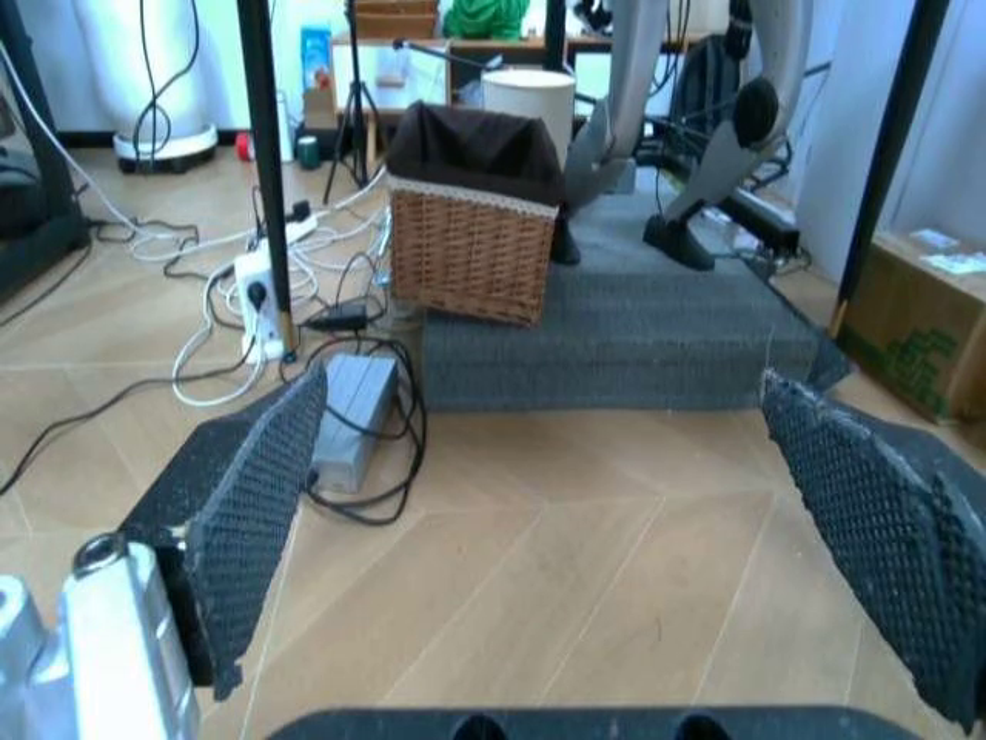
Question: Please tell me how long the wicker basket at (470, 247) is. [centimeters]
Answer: 28.2 centimeters.

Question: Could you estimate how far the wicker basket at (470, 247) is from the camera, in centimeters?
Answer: Its depth is about 90.4 centimeters.

